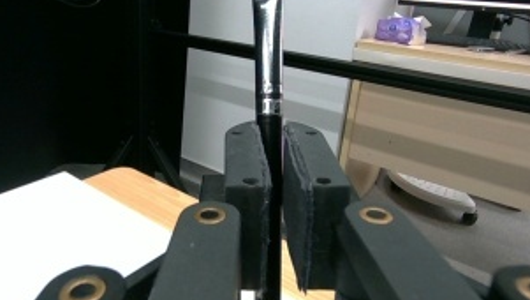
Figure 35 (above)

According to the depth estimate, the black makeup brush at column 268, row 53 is 9 centimetres from the camera.
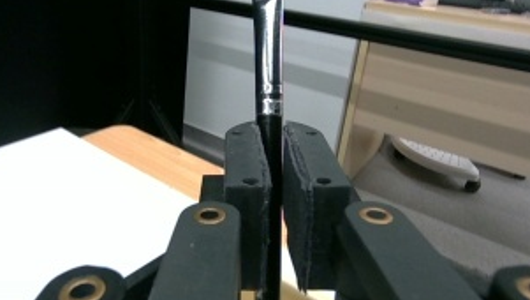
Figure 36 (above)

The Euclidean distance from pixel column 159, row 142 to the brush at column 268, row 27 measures 45 centimetres.
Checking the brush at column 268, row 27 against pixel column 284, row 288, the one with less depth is the brush at column 268, row 27.
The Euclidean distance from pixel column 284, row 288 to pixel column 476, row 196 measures 177 centimetres.
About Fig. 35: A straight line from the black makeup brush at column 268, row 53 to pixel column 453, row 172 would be 131 centimetres long.
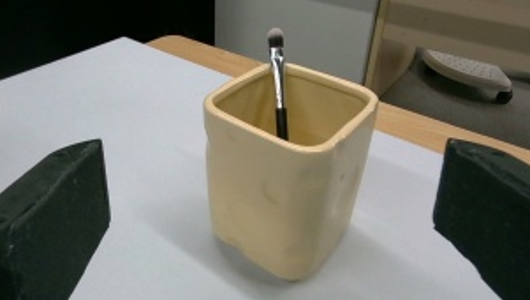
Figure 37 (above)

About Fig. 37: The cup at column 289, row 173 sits 19 centimetres from the camera.
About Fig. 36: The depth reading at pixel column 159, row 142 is 52 centimetres.
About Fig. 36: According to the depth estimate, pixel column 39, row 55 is 114 centimetres from the camera.
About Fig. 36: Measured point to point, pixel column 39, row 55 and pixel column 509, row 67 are 126 centimetres apart.
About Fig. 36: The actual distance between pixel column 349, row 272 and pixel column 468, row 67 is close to 123 centimetres.
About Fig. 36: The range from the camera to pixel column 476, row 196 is 168 centimetres.
